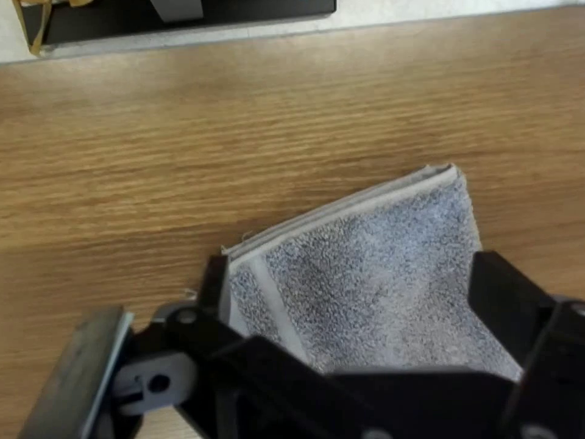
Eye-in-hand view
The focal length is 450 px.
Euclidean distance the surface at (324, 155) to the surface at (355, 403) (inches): 8
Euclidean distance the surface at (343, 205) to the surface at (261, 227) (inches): 2
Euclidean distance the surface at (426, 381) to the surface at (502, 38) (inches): 10
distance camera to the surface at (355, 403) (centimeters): 8
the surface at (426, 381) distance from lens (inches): 4
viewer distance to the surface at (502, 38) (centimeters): 27
